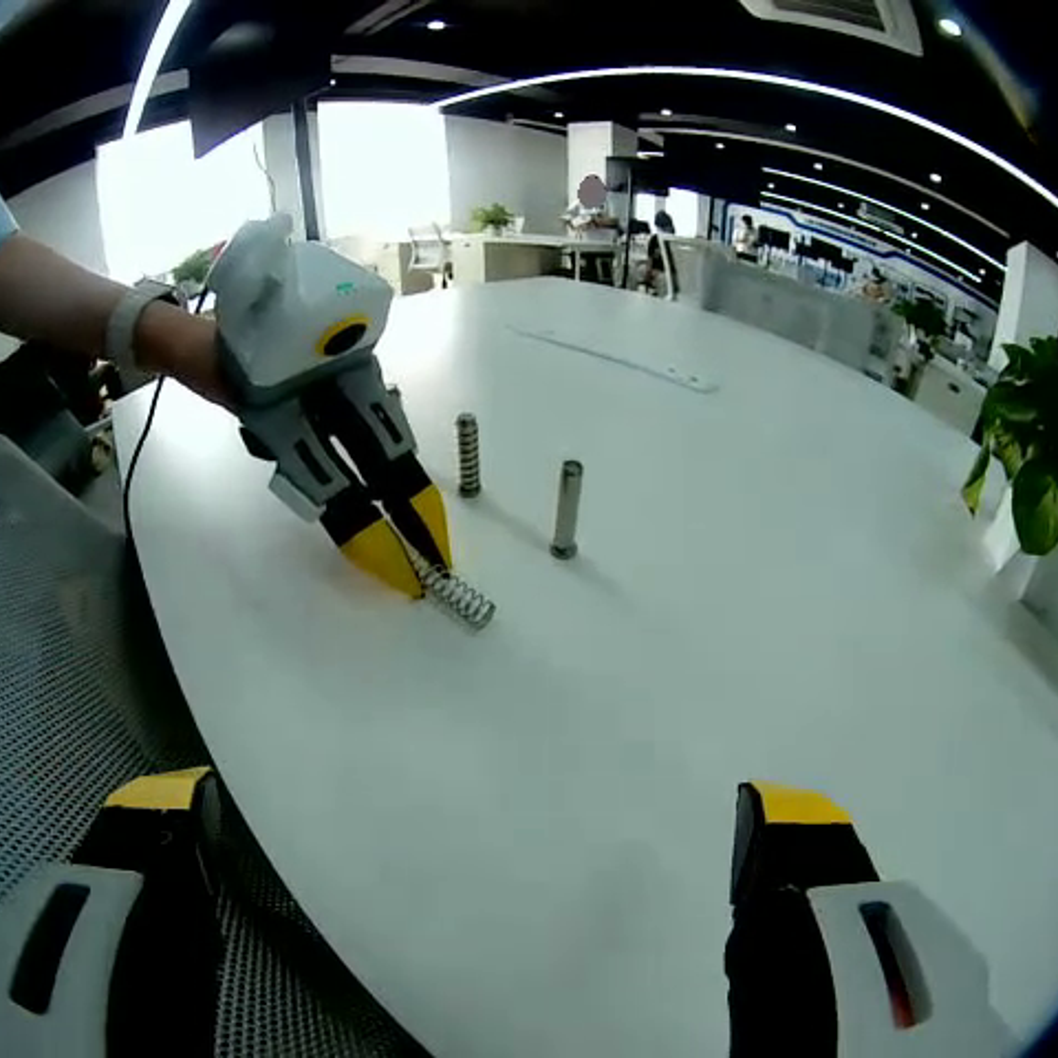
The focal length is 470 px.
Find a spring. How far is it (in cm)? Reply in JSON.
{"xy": [446, 589], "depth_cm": 24.2}
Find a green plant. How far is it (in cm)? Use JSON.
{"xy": [494, 214], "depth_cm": 322.3}
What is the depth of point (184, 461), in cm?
39.4
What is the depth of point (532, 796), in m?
0.168
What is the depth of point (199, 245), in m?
2.851
